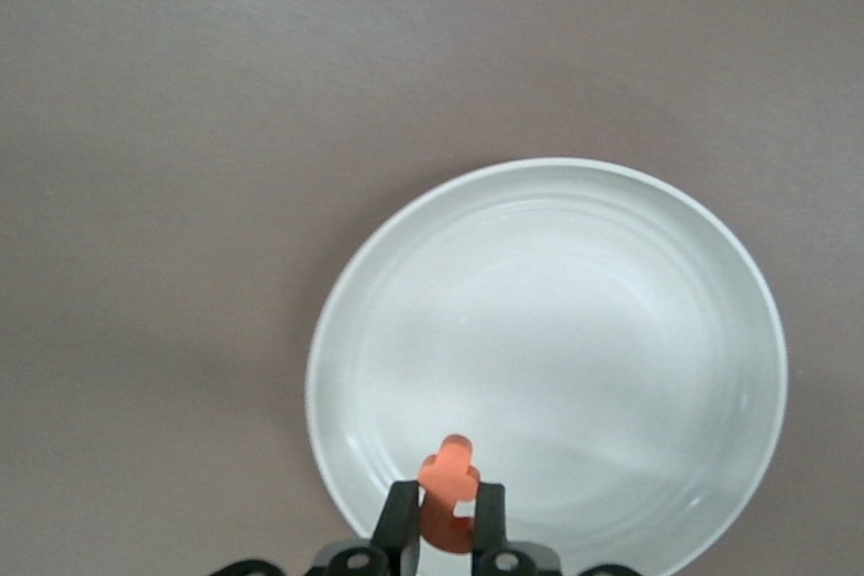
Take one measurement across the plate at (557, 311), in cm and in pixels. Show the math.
Actual size ≈ 19.5 cm
Edges: (321, 314), (782, 412)
Apparent size = √((782 − 321)² + (412 − 314)²) = 471 px
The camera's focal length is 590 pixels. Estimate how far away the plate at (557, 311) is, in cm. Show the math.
Distance from the camera = focal length × actual size / apparent size = 590 × 19.5 / 471 = 24.4 cm
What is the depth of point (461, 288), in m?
0.251
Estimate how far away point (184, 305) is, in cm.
25.2
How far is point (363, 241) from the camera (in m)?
0.250
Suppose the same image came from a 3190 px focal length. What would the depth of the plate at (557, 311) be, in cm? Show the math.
Distance from the camera = focal length × actual size / apparent size = 3190 × 19.5 / 471 = 132.1 cm
